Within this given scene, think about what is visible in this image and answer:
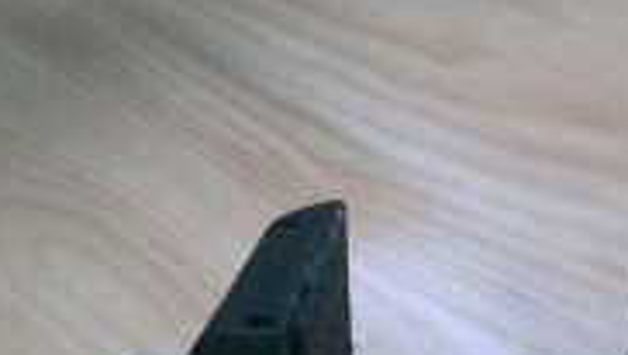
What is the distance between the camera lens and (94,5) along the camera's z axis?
27.3 cm

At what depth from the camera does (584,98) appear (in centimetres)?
20.8

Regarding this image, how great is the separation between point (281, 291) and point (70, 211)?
0.145 metres

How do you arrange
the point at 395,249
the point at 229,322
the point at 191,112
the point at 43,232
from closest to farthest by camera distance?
the point at 229,322, the point at 395,249, the point at 43,232, the point at 191,112

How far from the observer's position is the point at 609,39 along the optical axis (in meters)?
0.224

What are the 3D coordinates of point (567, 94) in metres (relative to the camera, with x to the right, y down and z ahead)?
(0.073, -0.024, 0.210)

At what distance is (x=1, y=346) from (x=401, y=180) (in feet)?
0.340

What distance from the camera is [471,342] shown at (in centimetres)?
16.4

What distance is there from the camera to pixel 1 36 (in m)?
0.268

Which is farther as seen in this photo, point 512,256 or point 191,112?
point 191,112

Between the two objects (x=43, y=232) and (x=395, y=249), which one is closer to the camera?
(x=395, y=249)

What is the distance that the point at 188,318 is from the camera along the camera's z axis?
0.181m

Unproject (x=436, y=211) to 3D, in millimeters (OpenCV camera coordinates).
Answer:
(32, 9, 190)

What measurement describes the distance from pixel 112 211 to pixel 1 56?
84 millimetres

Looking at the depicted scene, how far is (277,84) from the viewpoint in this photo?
232mm

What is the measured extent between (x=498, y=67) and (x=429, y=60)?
21 mm

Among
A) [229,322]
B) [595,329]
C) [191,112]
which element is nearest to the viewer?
[229,322]

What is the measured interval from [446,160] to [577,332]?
0.061 m

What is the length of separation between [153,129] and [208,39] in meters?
0.041

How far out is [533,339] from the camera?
0.529 feet

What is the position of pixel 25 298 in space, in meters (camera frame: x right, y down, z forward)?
(-0.068, 0.030, 0.193)

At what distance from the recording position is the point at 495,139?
203mm

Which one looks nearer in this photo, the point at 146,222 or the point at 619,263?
the point at 619,263
